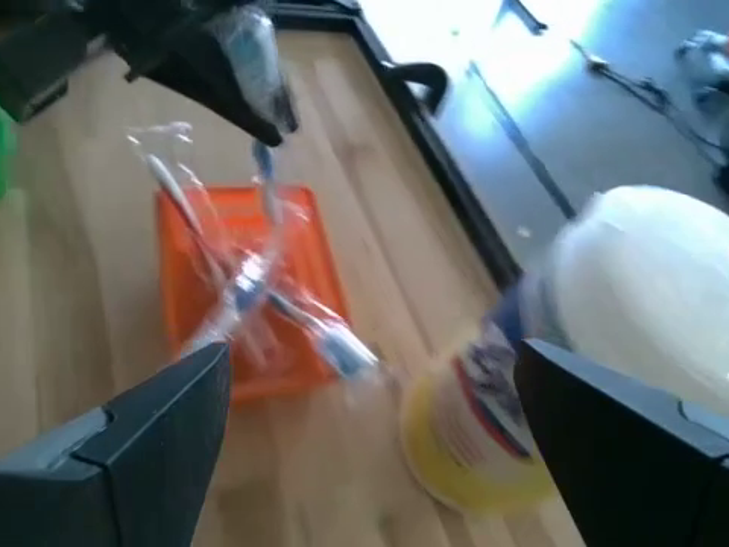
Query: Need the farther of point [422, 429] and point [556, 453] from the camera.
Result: It would be point [422, 429].
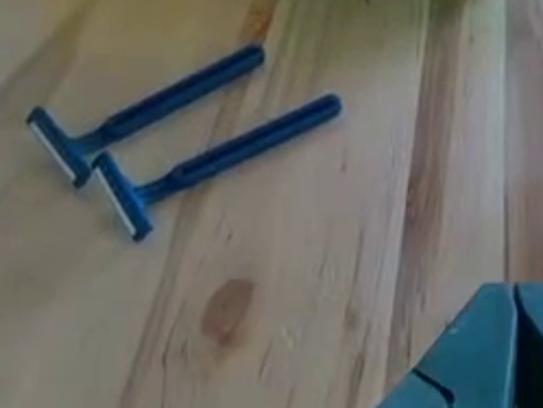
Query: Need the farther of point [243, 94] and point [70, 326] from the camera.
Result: It would be point [243, 94].
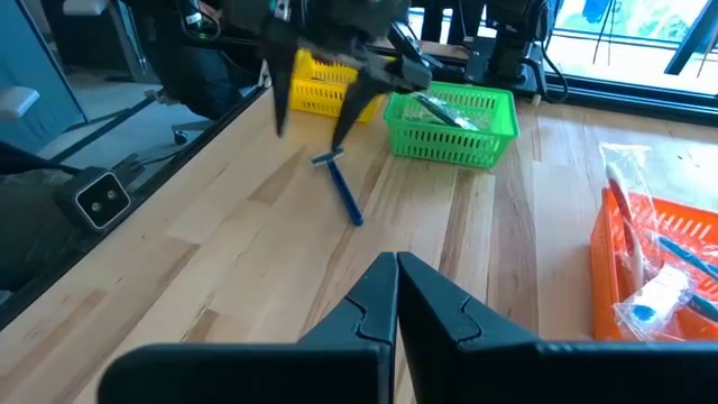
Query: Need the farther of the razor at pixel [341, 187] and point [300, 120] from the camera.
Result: It would be point [300, 120].
